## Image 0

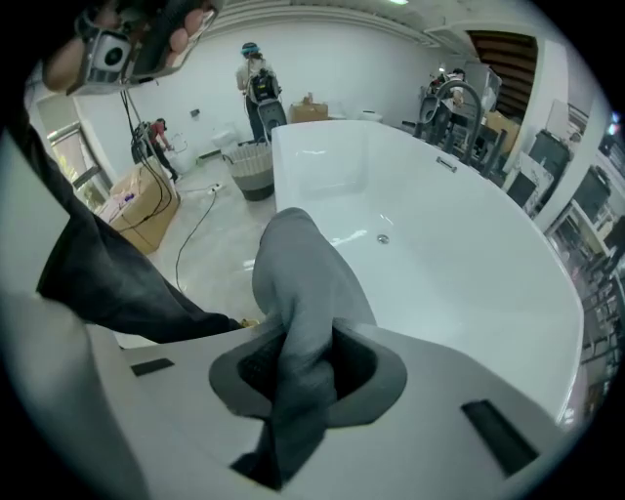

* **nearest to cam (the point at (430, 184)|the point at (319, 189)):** the point at (430, 184)
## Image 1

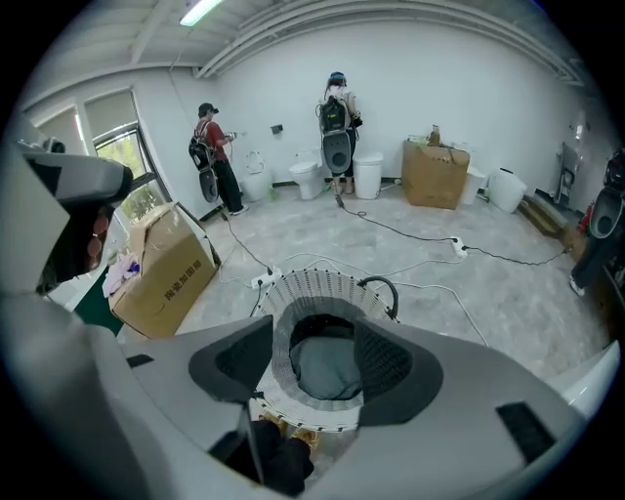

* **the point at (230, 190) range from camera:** 1884 mm
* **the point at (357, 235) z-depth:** 1227 mm
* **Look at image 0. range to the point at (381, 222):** 859 mm
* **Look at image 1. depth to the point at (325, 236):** 1287 mm
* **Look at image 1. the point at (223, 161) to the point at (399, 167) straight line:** 2488 mm
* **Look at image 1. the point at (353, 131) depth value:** 1369 mm
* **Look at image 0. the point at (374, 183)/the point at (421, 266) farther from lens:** the point at (374, 183)
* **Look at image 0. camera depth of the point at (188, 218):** 1198 mm
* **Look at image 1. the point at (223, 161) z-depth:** 1609 mm
